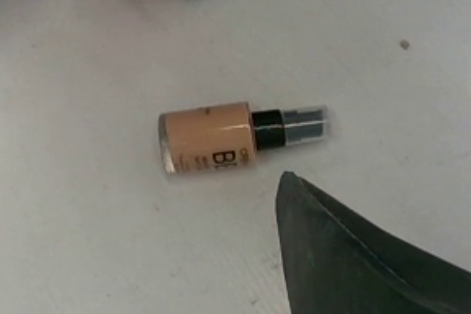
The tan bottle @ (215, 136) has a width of 3.4 centimetres.
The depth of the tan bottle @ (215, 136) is 35.5 centimetres.
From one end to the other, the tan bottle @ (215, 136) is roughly 9.3 centimetres.
